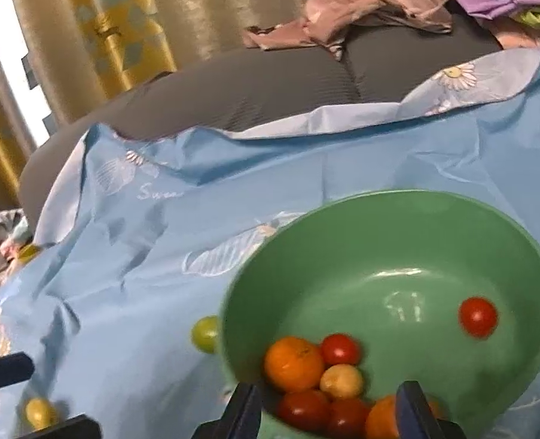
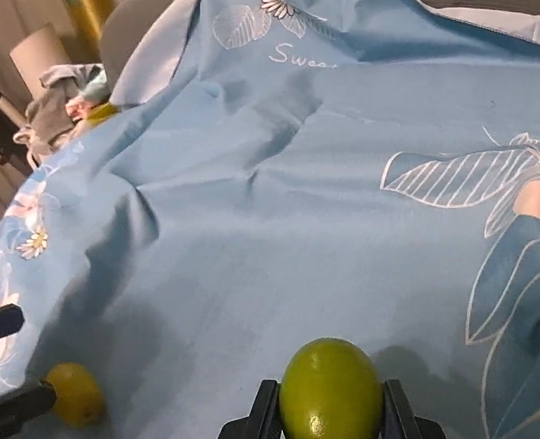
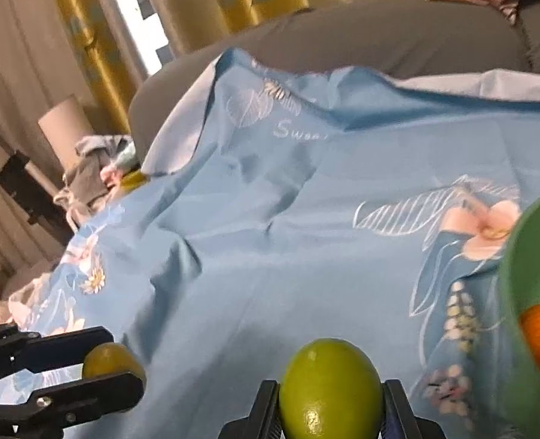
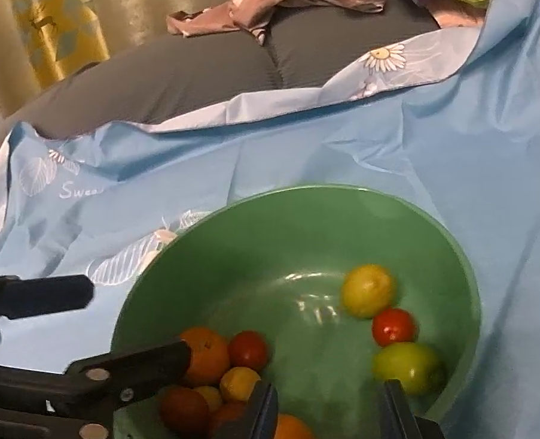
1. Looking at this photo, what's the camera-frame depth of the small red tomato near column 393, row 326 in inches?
about 8.3 inches
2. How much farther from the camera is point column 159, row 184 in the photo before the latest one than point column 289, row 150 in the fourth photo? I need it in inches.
6.5 inches
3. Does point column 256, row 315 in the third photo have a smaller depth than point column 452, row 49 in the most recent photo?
yep
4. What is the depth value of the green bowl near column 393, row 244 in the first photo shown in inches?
about 11.2 inches
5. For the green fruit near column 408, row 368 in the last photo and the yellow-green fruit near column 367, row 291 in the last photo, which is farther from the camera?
the yellow-green fruit
